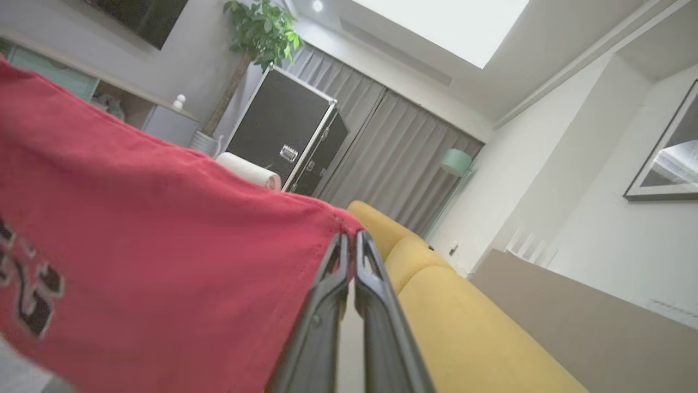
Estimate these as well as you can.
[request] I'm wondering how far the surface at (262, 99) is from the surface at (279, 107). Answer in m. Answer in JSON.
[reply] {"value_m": 0.18}
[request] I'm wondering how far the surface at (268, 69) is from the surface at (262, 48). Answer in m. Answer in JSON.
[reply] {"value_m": 0.59}
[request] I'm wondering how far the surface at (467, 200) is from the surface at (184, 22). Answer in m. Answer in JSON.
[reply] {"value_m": 2.95}
